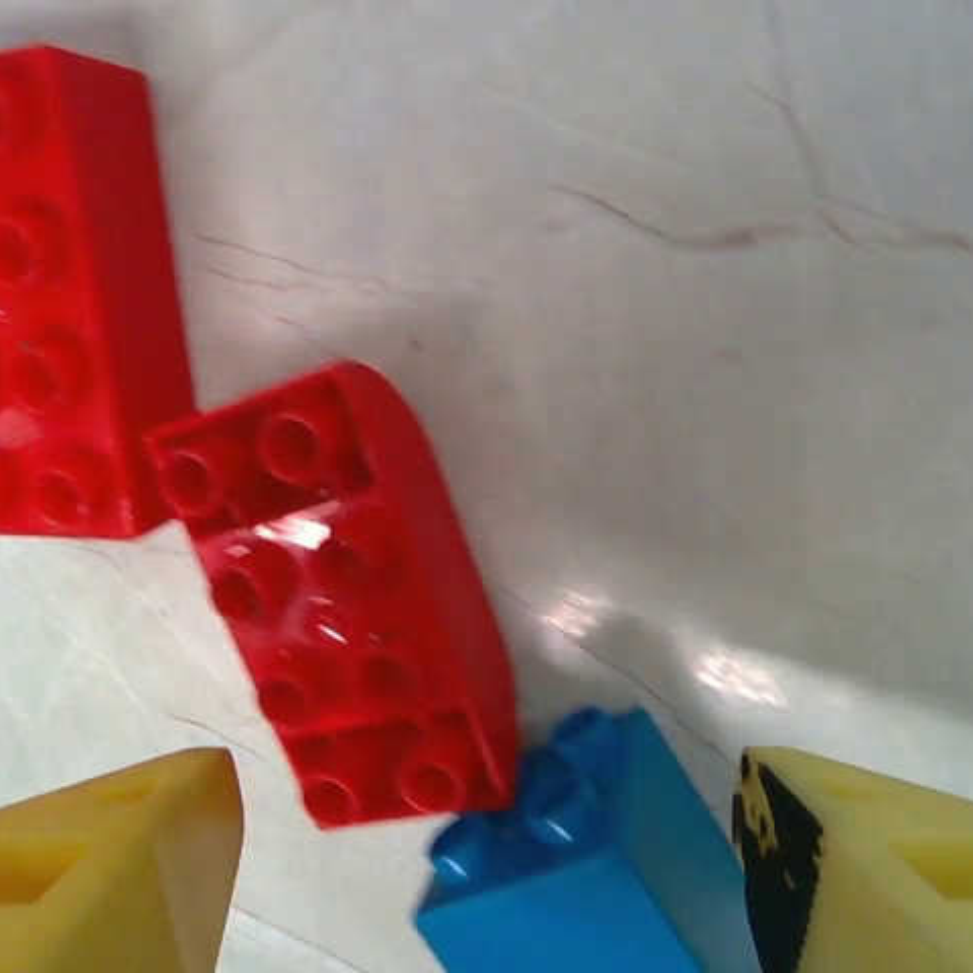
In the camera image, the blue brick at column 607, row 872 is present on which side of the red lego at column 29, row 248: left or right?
Right
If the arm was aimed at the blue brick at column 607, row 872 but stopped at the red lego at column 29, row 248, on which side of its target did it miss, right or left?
Left
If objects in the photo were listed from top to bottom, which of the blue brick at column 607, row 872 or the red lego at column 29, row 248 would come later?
The blue brick
